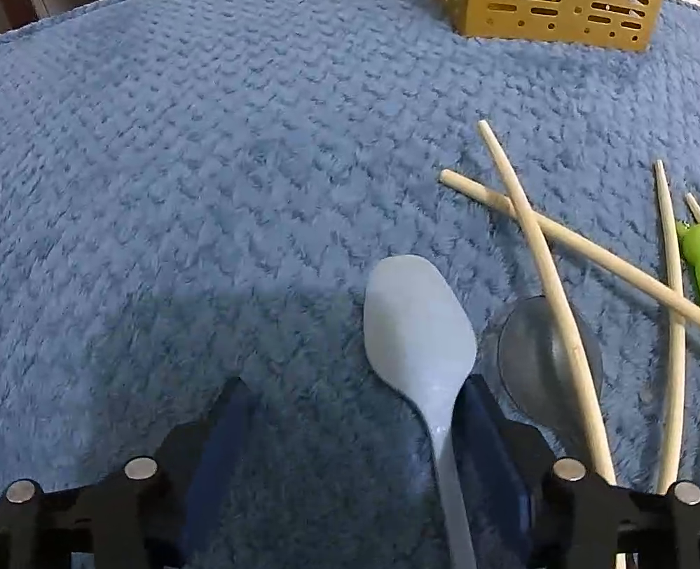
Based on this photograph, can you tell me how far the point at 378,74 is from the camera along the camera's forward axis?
0.204 m

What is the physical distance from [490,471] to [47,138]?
0.889 ft

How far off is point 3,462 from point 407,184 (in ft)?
0.620

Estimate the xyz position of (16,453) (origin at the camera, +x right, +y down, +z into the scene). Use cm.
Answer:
(-12.0, 6.1, 11.2)

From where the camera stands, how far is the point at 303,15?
24.8 centimetres

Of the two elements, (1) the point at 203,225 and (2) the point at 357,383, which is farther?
(1) the point at 203,225

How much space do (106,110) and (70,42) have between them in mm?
167

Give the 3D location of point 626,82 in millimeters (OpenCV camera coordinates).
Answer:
(171, -124, 206)

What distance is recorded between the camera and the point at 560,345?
0.123 m

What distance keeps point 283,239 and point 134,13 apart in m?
0.304

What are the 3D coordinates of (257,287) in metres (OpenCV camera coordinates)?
(-0.031, 0.001, 0.143)

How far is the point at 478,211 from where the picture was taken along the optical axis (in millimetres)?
155

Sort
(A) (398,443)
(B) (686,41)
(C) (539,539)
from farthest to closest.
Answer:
(B) (686,41) → (A) (398,443) → (C) (539,539)

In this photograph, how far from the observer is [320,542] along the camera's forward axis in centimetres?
10.2

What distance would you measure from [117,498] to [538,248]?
132 millimetres

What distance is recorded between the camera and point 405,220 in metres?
0.155

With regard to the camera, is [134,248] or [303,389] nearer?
[303,389]

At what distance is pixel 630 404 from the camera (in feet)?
0.375

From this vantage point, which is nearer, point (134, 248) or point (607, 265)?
point (607, 265)

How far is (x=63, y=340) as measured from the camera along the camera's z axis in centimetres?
13.5

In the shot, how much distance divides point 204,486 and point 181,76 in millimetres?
224

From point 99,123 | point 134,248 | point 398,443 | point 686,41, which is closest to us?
point 398,443

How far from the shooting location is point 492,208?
0.507 ft
